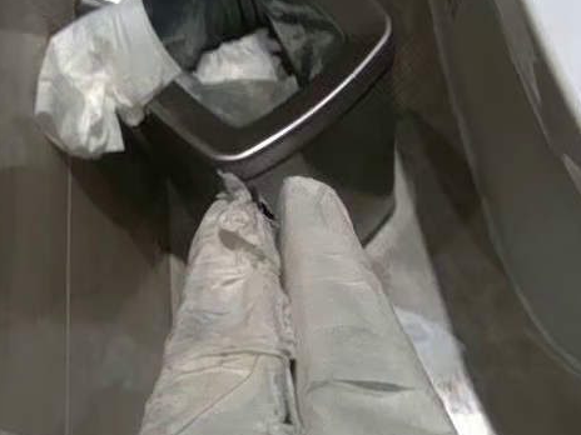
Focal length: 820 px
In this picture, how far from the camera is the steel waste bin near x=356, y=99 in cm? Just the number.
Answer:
60.4
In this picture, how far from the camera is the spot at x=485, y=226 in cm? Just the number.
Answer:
85.2
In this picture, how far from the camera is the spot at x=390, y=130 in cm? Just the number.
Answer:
71.5
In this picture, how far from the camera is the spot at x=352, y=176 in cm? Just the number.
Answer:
71.3
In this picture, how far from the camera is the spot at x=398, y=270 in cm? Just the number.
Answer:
84.3
